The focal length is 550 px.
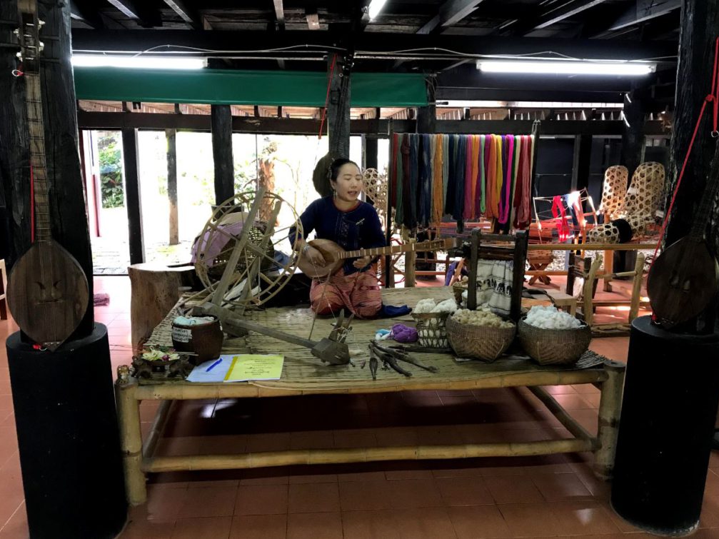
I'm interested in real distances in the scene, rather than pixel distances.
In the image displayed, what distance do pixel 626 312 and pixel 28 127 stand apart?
21.0ft

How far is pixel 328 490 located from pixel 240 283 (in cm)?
196

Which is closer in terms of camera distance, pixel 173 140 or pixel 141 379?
pixel 141 379

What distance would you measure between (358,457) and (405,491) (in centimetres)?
38

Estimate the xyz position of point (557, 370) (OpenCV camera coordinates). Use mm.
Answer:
(1090, 553, 2995)

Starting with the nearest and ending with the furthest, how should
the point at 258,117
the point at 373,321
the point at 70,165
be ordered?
the point at 70,165 → the point at 373,321 → the point at 258,117

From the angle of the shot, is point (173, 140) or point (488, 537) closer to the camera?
point (488, 537)

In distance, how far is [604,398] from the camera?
2.99 meters

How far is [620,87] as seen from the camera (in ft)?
28.4

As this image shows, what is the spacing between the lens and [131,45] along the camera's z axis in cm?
606

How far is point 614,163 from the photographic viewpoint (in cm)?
1113

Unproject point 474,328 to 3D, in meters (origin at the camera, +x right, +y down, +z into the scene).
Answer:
(0.65, 0.33, 3.06)

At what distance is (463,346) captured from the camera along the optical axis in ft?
10.3

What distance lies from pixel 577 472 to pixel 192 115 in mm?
7143

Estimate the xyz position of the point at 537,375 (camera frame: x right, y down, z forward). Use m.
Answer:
(0.96, 0.57, 2.95)

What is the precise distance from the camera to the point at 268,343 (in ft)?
11.5

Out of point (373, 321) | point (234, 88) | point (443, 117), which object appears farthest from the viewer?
point (443, 117)

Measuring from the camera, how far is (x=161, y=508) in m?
2.91

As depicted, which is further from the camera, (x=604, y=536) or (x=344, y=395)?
(x=344, y=395)

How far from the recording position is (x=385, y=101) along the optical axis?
6.56m

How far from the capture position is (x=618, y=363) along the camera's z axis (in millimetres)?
3034

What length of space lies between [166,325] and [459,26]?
5356 mm

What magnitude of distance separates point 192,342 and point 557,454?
2.36 meters
